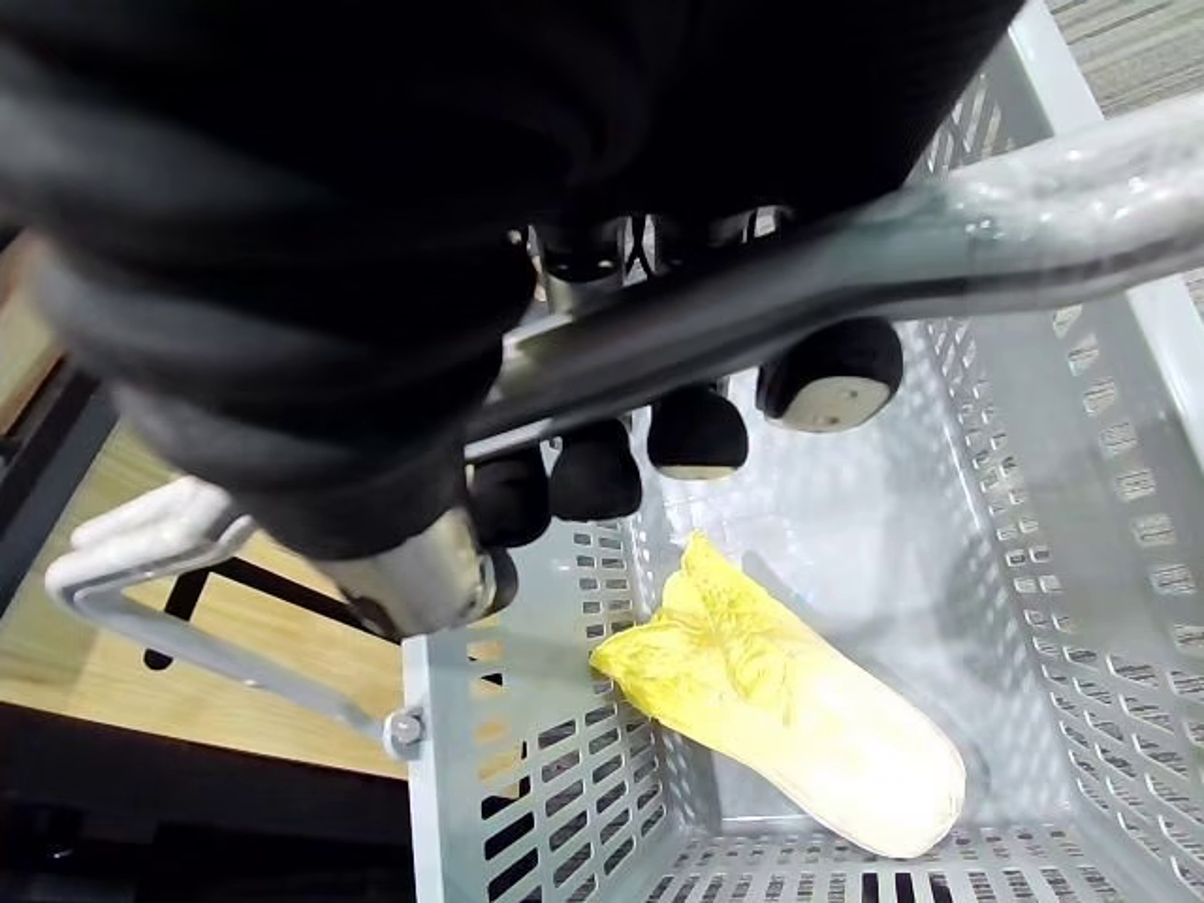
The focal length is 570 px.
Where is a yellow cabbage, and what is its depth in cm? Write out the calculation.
Location: (791, 704)
Endpoints: (751, 766), (840, 654)
Span in pixels = sqrt((840 - 751)^2 + (766 - 654)^2) = 143 px
Real span: about 7.2 cm
Depth = focal length * real span / span in pixels = 570 * 7.2 / 143 = 28.7 cm
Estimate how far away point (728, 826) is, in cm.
32.8
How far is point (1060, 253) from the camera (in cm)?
6.8
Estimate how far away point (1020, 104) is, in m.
0.169
